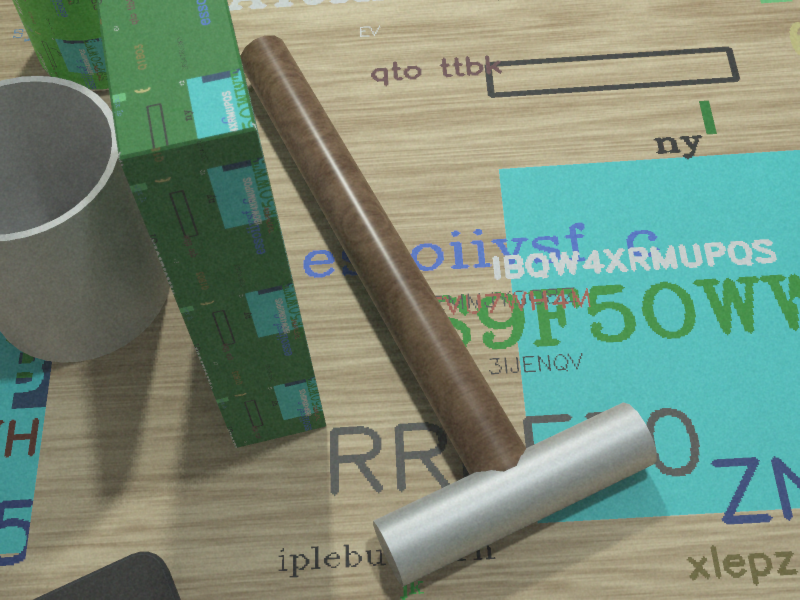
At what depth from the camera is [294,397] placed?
45.5 centimetres

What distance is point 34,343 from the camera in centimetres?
49.4

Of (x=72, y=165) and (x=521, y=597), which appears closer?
(x=521, y=597)

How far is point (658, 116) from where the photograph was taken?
562 millimetres

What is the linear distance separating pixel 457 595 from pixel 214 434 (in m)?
0.12

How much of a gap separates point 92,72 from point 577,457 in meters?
0.31

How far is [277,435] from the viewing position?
478mm

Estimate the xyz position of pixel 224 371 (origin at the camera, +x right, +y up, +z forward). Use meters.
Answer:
(-0.064, -0.026, 0.426)

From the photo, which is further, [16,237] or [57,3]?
[57,3]

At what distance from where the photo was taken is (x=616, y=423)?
448mm

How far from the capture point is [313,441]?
0.48 m

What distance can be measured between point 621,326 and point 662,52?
0.537 feet

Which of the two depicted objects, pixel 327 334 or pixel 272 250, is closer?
pixel 272 250

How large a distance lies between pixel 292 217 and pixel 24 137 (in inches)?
4.85

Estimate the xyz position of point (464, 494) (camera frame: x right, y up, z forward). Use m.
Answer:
(0.024, -0.073, 0.436)

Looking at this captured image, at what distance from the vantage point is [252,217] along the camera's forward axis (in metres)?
0.35

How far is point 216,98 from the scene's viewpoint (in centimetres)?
32.8
